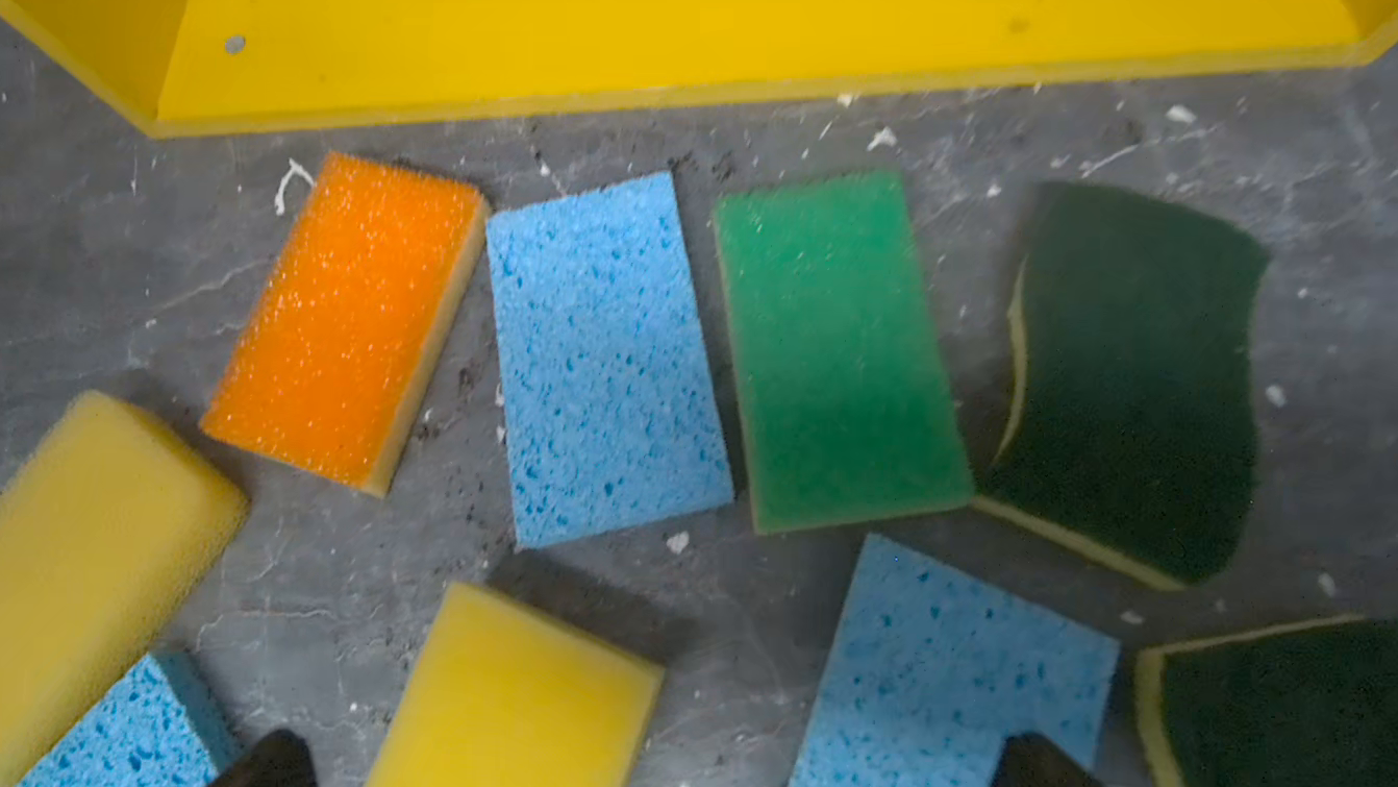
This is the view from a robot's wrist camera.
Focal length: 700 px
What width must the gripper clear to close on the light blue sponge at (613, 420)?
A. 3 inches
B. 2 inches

A.

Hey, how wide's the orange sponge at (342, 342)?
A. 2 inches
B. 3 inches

B.

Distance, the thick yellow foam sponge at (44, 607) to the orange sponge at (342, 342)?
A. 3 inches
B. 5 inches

B.

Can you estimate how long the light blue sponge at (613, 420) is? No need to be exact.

5 inches

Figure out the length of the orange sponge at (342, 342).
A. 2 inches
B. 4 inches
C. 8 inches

B.

